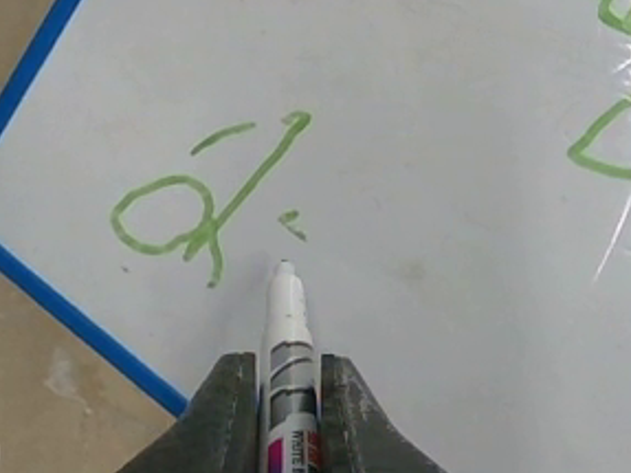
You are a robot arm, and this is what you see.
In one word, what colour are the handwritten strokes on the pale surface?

Green

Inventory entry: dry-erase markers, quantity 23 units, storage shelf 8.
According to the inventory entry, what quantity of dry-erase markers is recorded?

The recorded quantity of dry-erase markers is 23 units.

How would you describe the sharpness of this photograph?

The photograph is somewhat soft and lacks fine detail.

How far from the camera would you say the spot at <583, 339> is, in meters? Return JSON.

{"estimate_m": 0.183}

What's the camera depth reading for the marker at pixel <286, 456>, in meters? Return JSON.

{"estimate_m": 0.119}

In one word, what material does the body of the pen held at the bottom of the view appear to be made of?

Plastic

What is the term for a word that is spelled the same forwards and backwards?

Such a word is called a palindrome.

